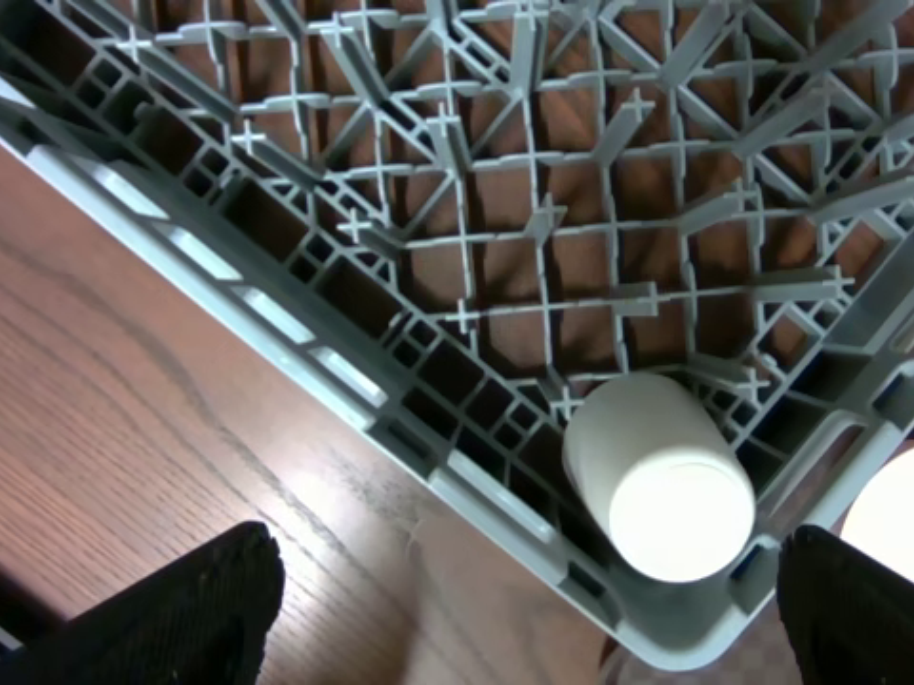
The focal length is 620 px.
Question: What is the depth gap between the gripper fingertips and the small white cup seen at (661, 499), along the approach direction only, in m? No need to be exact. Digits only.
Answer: 0.11

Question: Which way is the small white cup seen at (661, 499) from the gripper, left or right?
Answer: right

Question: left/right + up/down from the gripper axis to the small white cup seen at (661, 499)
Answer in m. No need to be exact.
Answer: 0.05 to the right / 0.08 down

